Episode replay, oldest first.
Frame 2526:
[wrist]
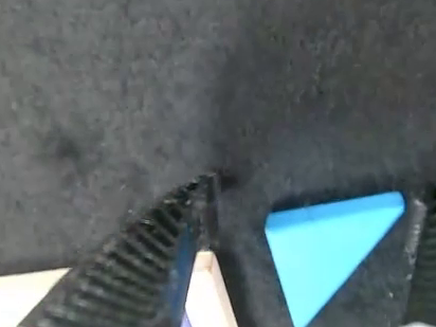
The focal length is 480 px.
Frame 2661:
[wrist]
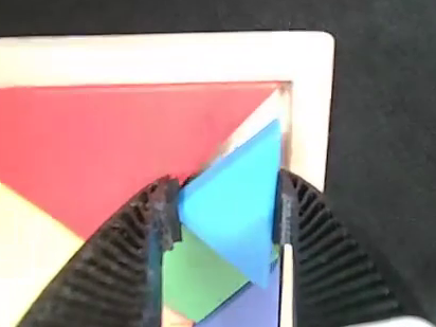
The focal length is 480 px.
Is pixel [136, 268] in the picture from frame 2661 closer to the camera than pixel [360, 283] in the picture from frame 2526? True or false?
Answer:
true
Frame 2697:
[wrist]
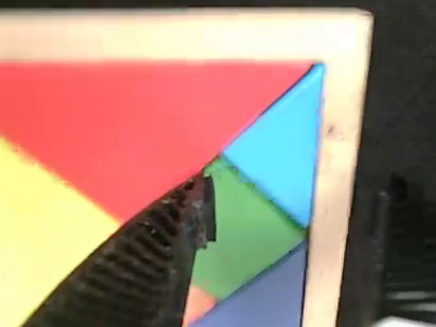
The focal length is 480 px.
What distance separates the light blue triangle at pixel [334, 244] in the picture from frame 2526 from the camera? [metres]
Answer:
~0.122 m
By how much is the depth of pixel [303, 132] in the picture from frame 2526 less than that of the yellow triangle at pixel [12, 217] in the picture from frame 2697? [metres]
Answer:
0.040 m
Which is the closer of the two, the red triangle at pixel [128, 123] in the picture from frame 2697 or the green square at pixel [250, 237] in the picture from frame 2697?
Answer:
the red triangle
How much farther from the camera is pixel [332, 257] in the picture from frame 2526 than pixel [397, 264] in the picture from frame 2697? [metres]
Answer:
0.029 m
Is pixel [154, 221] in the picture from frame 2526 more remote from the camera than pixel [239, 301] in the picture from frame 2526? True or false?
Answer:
false
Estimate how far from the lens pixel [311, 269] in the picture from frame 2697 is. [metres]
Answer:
~0.164 m
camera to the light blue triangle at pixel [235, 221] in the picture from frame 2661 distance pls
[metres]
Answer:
~0.132 m
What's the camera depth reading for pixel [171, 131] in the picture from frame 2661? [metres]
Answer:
~0.140 m
